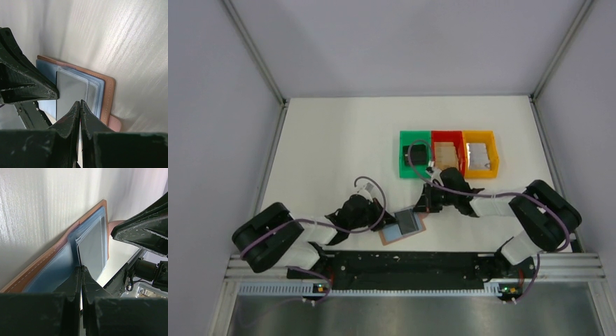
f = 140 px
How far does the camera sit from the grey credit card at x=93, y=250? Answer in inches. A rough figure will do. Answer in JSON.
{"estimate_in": 7}
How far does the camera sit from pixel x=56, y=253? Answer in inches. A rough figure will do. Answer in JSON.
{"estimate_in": 5}
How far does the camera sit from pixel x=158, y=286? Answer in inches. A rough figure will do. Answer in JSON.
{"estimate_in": 16}
